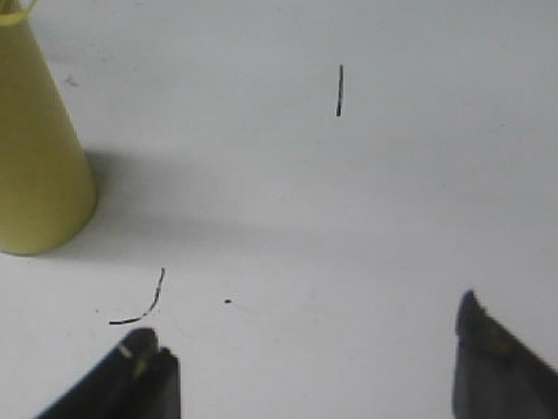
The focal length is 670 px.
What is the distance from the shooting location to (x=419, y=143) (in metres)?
0.380

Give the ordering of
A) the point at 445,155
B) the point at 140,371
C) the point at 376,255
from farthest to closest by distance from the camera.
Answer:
1. the point at 445,155
2. the point at 376,255
3. the point at 140,371

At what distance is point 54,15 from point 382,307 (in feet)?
0.867

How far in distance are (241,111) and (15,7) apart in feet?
0.551

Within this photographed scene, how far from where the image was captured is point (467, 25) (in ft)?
1.386

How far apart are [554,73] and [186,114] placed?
0.224 meters

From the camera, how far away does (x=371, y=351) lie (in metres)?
0.323

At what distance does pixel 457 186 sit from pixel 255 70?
13.7 cm

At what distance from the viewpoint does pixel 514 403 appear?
86 mm

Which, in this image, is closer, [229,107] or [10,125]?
[10,125]

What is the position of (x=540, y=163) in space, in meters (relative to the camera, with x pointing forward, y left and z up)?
(0.376, -0.147, 0.026)

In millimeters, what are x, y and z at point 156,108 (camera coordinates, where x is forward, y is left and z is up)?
(385, 70, 57)

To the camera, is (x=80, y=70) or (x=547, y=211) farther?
(x=80, y=70)

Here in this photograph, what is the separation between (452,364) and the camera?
0.321 m

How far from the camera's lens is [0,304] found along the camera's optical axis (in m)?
0.329

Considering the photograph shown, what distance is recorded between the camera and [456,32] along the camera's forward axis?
0.420m

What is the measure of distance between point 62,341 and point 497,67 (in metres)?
0.290

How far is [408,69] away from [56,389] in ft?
0.857

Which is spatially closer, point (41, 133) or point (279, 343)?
point (41, 133)

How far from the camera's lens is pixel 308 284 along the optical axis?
33.8 centimetres

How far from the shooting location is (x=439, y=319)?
33.2 cm

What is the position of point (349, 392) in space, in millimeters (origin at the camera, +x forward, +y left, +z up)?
(314, -33, -84)

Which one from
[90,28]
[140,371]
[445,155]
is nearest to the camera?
[140,371]
